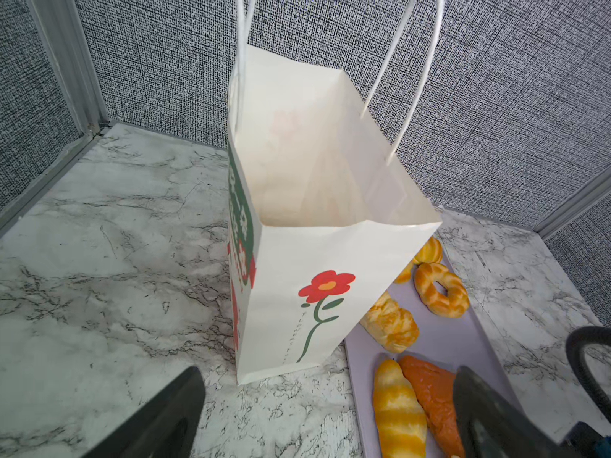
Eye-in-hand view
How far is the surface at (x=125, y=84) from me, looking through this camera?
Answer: 20 in
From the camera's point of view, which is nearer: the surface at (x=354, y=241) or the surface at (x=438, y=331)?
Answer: the surface at (x=354, y=241)
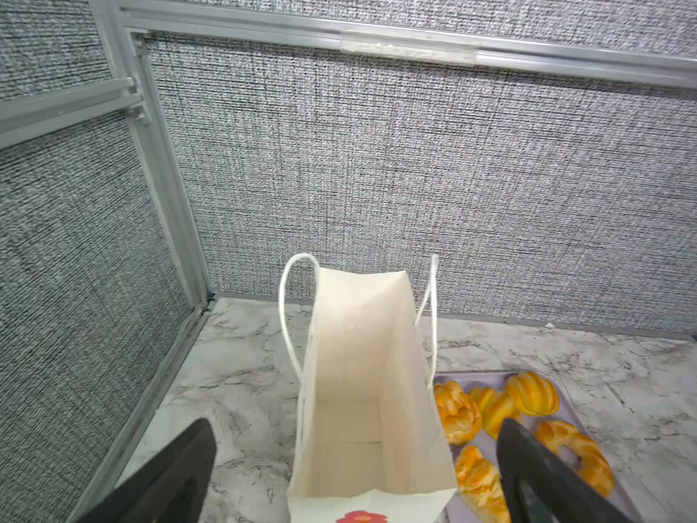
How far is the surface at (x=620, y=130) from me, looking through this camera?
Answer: 18 in
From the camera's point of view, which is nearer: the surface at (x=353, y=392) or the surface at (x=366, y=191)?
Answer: the surface at (x=353, y=392)
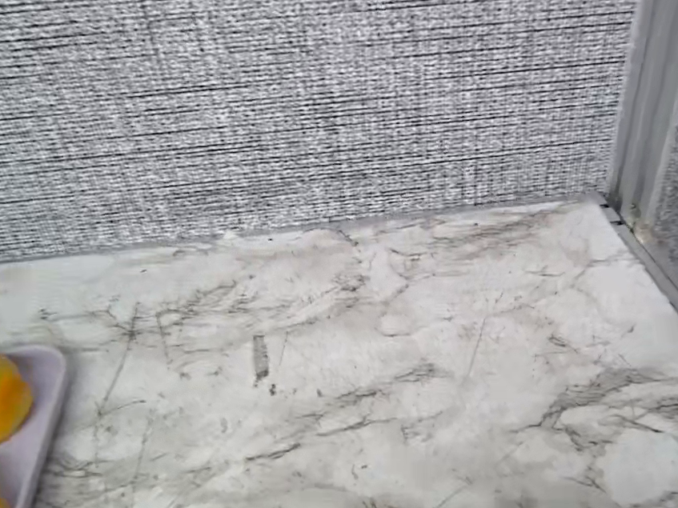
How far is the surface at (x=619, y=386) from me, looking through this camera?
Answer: 12 in
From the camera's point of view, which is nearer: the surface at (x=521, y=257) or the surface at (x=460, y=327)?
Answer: the surface at (x=460, y=327)
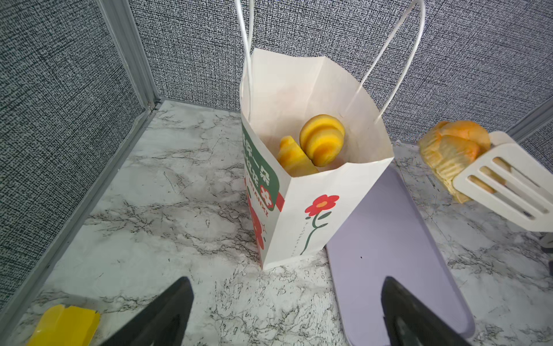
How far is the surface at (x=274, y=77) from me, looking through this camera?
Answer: 11 in
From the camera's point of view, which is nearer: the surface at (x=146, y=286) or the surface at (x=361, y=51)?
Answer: the surface at (x=146, y=286)
